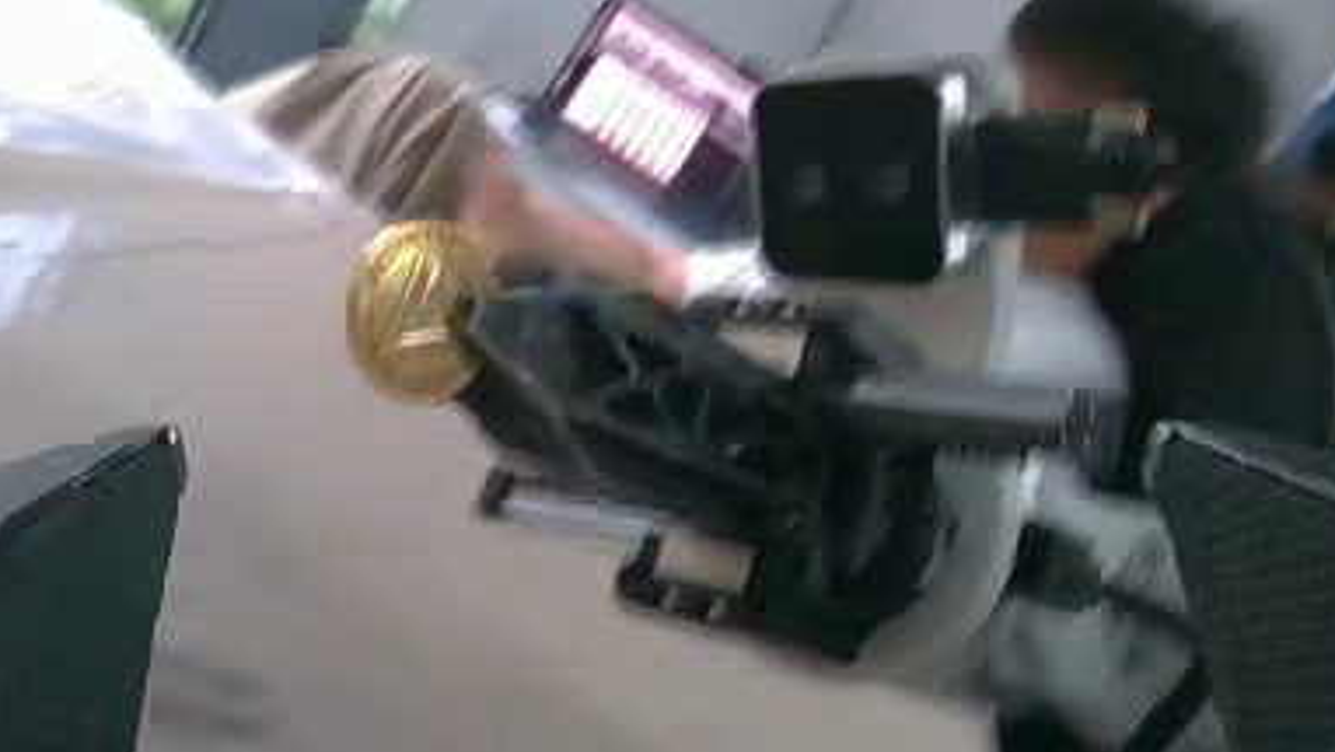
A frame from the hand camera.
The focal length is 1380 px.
How wide does the gold coin measure (centimetres)? Return JSON.
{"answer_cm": 1.7}

How far does the gold coin extend at its longest (centimetres)? Return JSON.
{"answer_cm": 2.6}

Quick one: depth of the gold coin (centimetres)? Return JSON.
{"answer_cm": 19.3}

